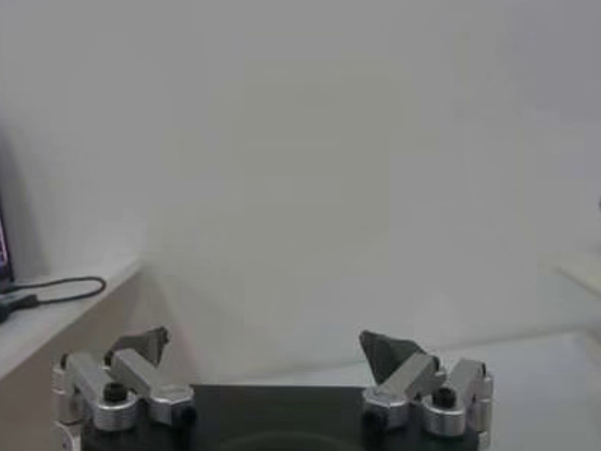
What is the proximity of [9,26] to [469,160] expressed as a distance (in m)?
0.658

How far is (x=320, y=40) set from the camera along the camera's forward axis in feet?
2.110

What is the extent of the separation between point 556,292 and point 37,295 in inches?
25.01

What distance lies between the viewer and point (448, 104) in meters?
0.641

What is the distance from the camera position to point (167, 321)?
70.1cm

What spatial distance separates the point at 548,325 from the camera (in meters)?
0.661

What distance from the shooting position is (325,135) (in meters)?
0.656

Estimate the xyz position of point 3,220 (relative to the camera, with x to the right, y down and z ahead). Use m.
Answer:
(-0.423, -0.007, 0.670)

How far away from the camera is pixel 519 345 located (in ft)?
2.128

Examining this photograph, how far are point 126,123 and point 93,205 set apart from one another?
127 millimetres

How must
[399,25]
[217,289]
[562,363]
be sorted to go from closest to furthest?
[562,363]
[399,25]
[217,289]

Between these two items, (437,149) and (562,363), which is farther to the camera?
(437,149)

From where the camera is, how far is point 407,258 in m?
0.666

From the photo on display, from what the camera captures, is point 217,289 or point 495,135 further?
point 217,289

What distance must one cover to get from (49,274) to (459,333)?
1.902 ft

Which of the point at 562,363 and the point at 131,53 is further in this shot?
the point at 131,53

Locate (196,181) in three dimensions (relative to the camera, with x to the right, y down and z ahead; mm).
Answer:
(-143, -60, 676)

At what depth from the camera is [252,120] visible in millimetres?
661

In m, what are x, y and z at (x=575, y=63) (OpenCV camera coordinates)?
(0.324, -0.192, 0.627)

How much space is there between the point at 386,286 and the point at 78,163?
461mm

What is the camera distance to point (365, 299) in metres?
0.676

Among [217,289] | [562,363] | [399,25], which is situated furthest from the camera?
[217,289]

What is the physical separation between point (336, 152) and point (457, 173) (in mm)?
153
